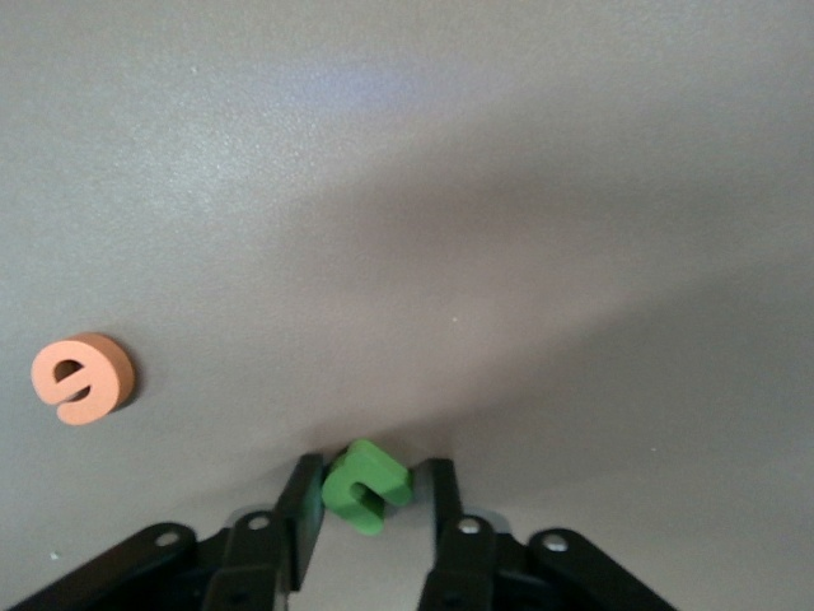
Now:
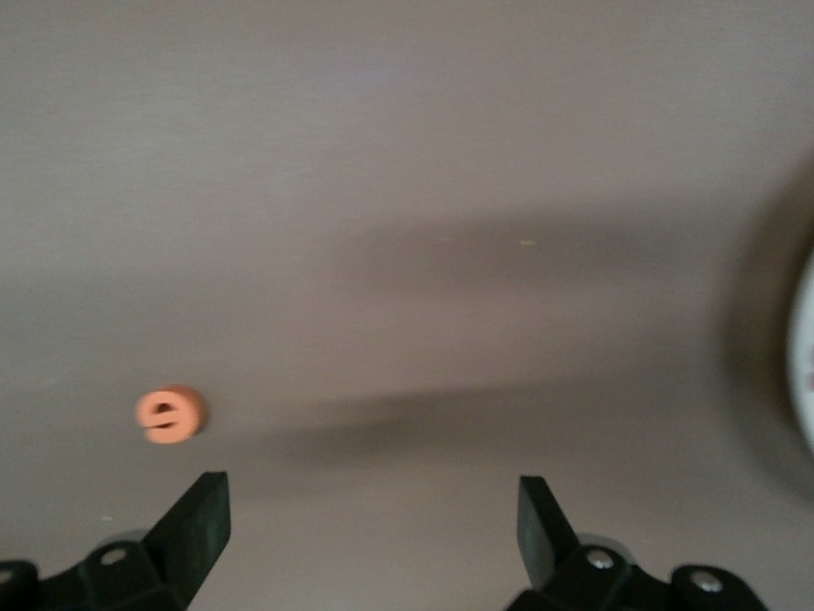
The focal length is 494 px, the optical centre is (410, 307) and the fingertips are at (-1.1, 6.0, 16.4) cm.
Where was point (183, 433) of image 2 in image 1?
[99, 410]
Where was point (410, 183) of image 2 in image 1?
out of view
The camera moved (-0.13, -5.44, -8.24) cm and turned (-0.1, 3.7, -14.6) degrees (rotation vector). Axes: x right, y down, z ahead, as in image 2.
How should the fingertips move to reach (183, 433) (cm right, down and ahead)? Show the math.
Same point in image 1: (99, 410)
Lens distortion: small
With the camera's turn undone = (99, 410) rotated by (0.1, -3.7, 14.6) degrees = (36, 324)
Disparity in x = 36 - 183 = -147 px
Pixels from centre = 36 - 410 = -374 px
Depth = (focal length × move right - pixels from centre × move ahead) / disparity = (494 × (-0.13) - (-374) × (-8.24)) / (-147) = (-64.22 - 3081.76) / (-147) = -3145.98 / (-147) = 21.4 cm
Right of the camera = (x - centre x) × depth / focal length = (183 - 410) × 21.4 / 494 = -9.8 cm
Down from the camera = (y - centre y) × depth / focal length = (433 - 307) × 21.4 / 494 = 5.5 cm
From the fingertips = (right, down, depth) - fingertips = (-9.8, 5.5, 21.4) - (-1.1, 6.0, 16.4) = (-8.7, -0.5, 5.0) cm
Would closing now pinch that exact spot? no
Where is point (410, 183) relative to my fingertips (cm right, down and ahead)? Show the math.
Same point in image 1: out of view, so can't triangulate
Depth ≈ 19.9 cm
Right of the camera = (x - centre x) × depth / focal length = (410 - 410) × 19.9 / 494 = 0.0 cm
Down from the camera = (y - centre y) × depth / focal length = (183 - 307) × 19.9 / 494 = -5.0 cm
From the fingertips = (right, down, depth) - fingertips = (0.0, -5.0, 19.9) - (-1.1, 6.0, 16.4) = (1.1, -11.0, 3.5) cm
Would closing now pinch that exact spot? no
